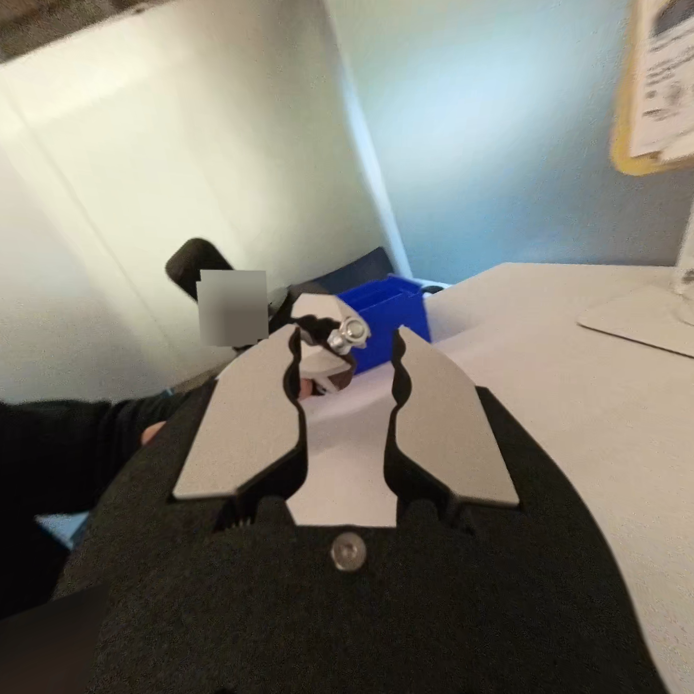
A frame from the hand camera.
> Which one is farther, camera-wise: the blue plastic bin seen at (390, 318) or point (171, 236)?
Point (171, 236) is the more distant one.
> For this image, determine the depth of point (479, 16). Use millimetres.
Somewhere near 530 millimetres.
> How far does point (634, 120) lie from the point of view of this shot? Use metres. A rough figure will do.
About 0.34 metres.
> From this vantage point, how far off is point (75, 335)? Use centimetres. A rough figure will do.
The camera is 125 centimetres from point (75, 335).
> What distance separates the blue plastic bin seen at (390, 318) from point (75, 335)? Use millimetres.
That's roughly 1465 millimetres.
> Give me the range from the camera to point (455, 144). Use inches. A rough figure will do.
It's 29 inches away.
